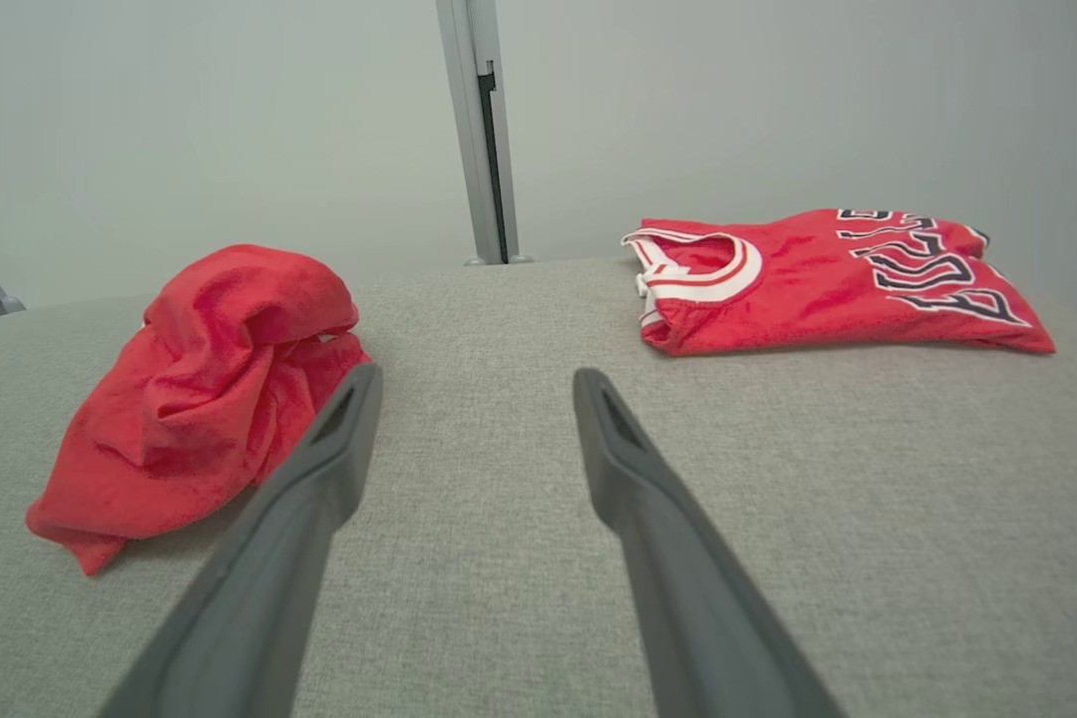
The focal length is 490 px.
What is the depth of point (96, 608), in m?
0.199
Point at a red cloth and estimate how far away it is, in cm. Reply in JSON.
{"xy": [190, 422], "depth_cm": 17.9}
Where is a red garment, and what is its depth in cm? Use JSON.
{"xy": [833, 275], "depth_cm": 28.6}
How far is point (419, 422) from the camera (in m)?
0.259
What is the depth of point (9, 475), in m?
0.273
